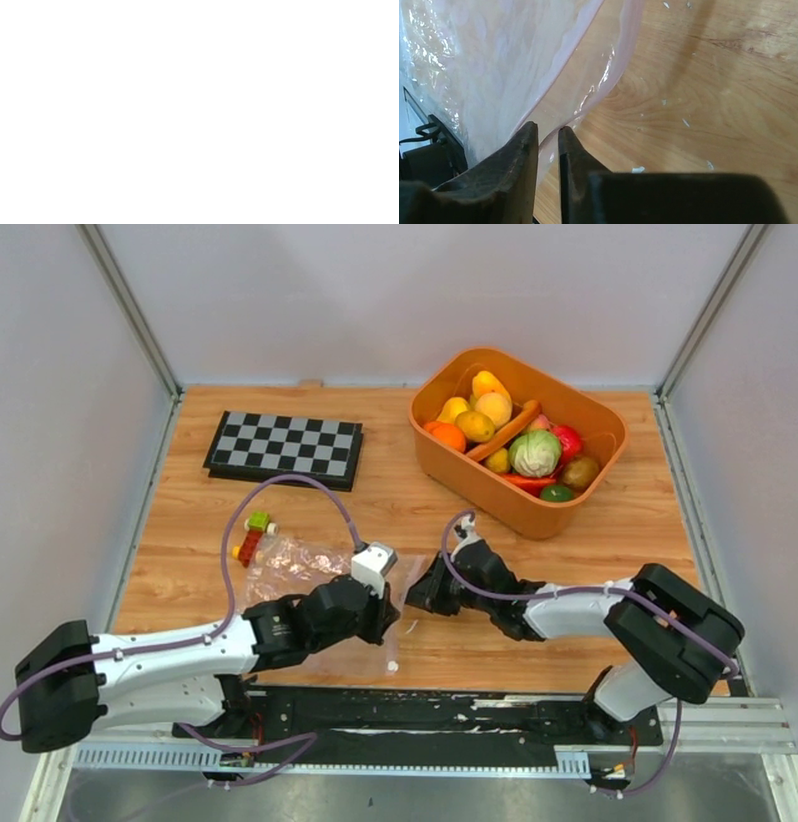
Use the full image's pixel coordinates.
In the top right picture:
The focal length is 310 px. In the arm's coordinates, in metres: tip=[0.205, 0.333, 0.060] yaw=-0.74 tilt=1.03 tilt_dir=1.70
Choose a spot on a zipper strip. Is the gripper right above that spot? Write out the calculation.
Zipper strip: at (578, 29)
Spot straight below the gripper: (612, 110)
Offset right in the image ≈ -0.028 m
Offset up in the image ≈ 0.044 m
Image right, in the arm's axes = (cos(yaw), sin(yaw)) = (cos(-0.74), sin(-0.74)) = (0.738, -0.674)
Image up, in the arm's axes = (-sin(yaw), cos(yaw)) = (0.674, 0.738)
Move = offset right × image right + offset up × image up = -0.028 × (0.738, -0.674) + 0.044 × (0.674, 0.738) = (0.009, 0.051) m
Target = tip + move = (0.205, 0.333) + (0.009, 0.051) = (0.214, 0.384) m
Length of the move = √(0.009² + 0.051²) = 0.052 m
Lined up (within 0.02 m)? 0.052 ≥ 0.02, so no
